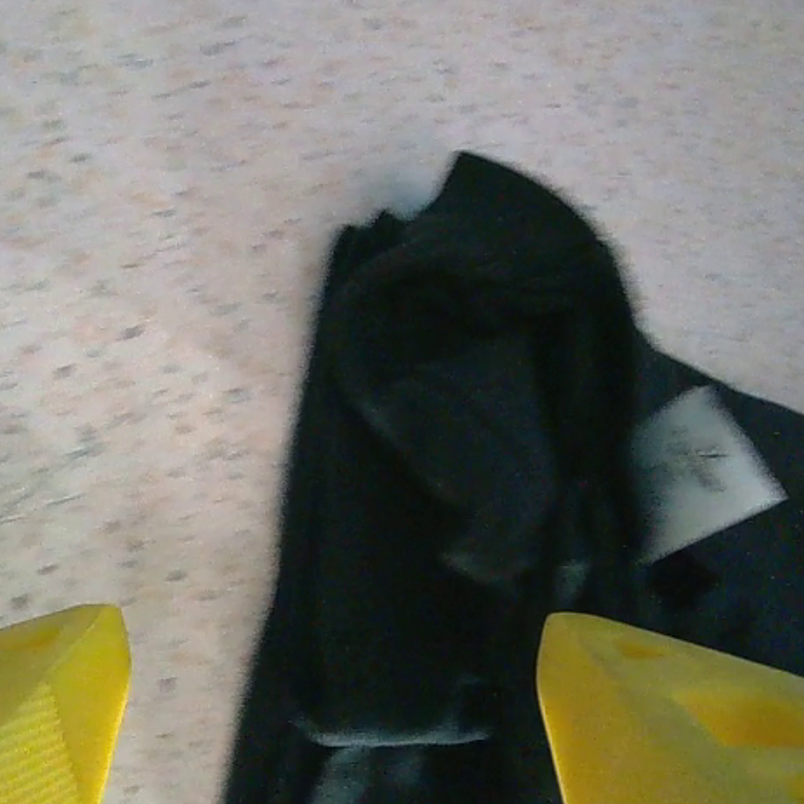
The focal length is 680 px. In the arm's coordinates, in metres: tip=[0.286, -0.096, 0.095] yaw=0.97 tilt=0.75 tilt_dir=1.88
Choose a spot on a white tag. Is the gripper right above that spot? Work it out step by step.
White tag: pixel (702, 469)
Spot straight below the gripper: (162, 565)
Offset right in the image ~ 0.101 m
Offset up in the image ~ 0.024 m
Image right, in the arm's axes = (cos(yaw), sin(yaw)) = (cos(0.97), sin(0.97)) = (0.565, 0.825)
Image up, in the arm's axes = (-sin(yaw), cos(yaw)) = (-0.825, 0.565)
Move = offset right * image right + offset up * image up = 0.101 * (0.565, 0.825) + 0.024 * (-0.825, 0.565) = (0.037, 0.097) m
New position = tip + move = (0.286, -0.096) + (0.037, 0.097) = (0.323, 0.001) m
Distance to move = sqrt(0.037**2 + 0.097**2) = 0.104 m
Lined up (within 0.02 m)? 0.104 >= 0.02, so no
